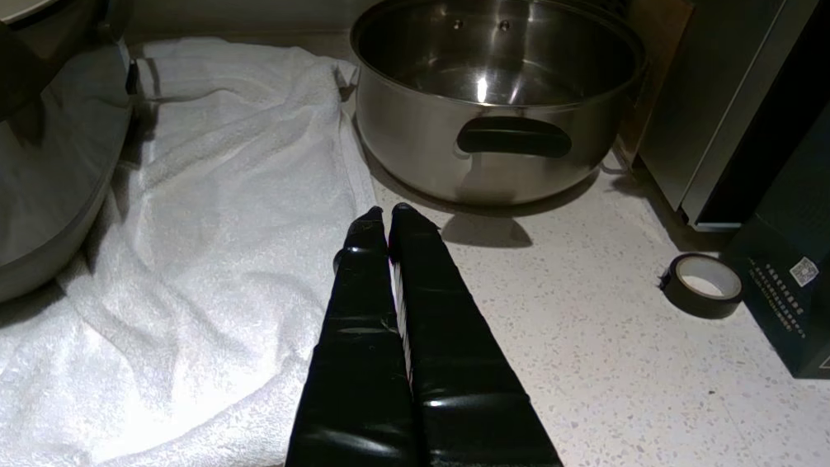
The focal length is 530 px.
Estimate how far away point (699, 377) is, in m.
0.359
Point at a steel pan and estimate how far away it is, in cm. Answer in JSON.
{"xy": [493, 89], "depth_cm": 56.1}
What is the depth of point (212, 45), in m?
0.647
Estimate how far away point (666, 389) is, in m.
0.353
